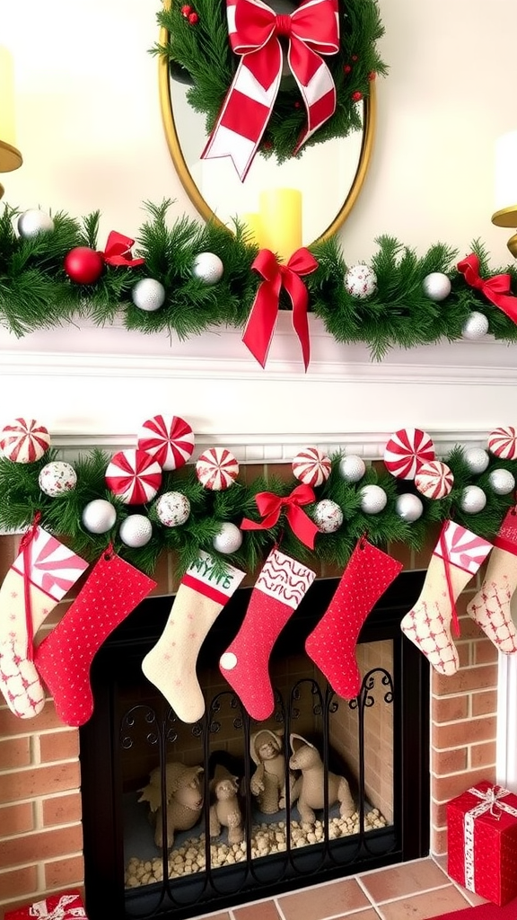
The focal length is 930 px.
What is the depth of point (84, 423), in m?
2.268
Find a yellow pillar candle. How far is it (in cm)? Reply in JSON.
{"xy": [282, 220], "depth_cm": 236.4}
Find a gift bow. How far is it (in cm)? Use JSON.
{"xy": [271, 302], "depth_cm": 223.0}
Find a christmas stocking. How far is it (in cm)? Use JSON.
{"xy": [87, 633], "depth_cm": 220.9}
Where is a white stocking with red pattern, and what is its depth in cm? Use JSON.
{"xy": [444, 595], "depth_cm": 255.0}
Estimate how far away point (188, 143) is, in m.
2.376
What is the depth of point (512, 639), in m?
2.636
